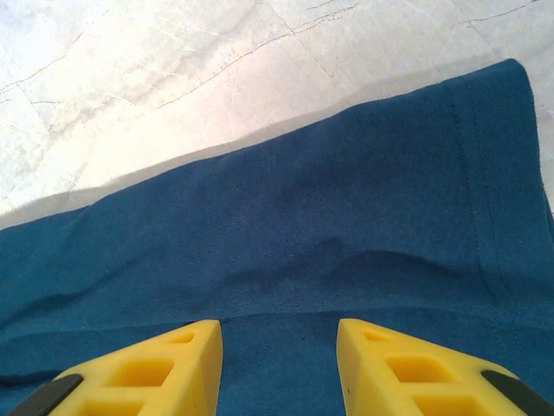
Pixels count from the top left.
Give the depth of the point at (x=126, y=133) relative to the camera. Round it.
20cm
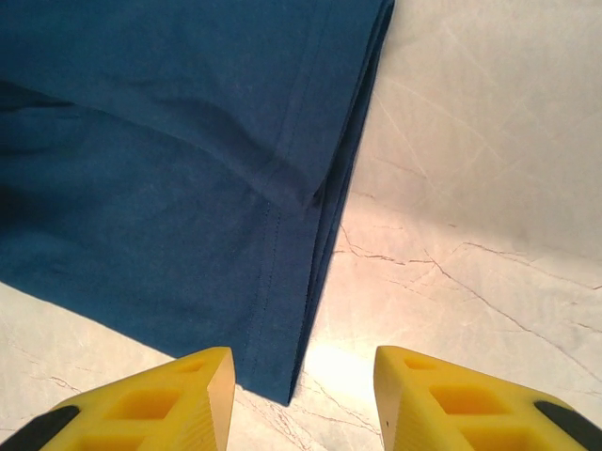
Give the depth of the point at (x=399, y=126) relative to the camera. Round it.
16cm
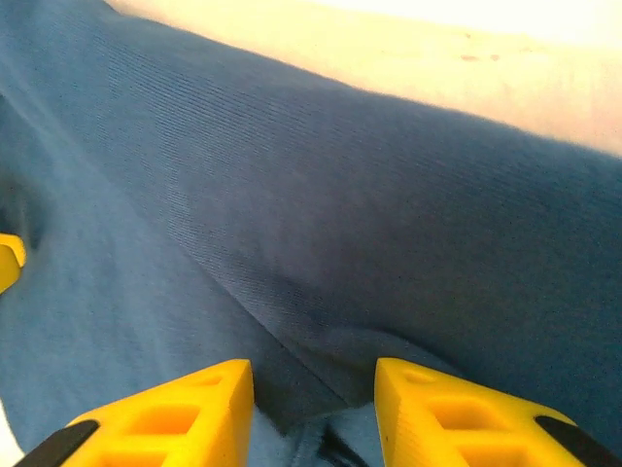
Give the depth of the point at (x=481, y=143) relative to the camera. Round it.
8cm
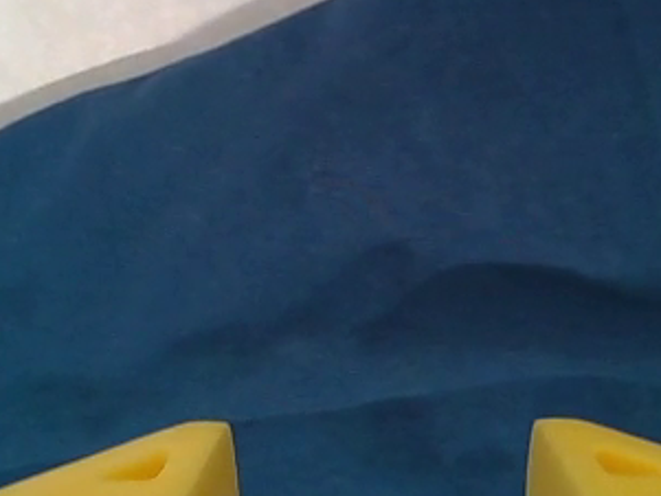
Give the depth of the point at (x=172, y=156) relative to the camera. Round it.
20cm
